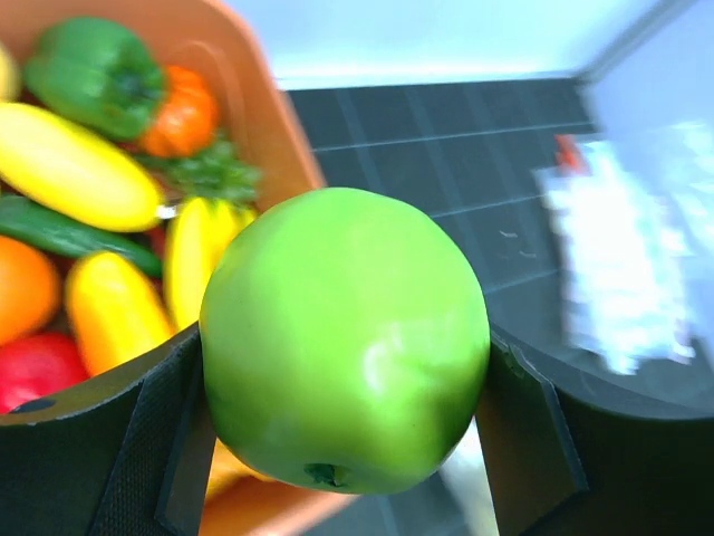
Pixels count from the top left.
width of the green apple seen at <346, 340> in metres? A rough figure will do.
~0.07 m
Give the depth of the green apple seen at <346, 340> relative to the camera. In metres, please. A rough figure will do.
~0.09 m
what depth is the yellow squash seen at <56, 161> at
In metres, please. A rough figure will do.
~0.28 m
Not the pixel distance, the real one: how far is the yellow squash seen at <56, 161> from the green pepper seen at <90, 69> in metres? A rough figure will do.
~0.06 m
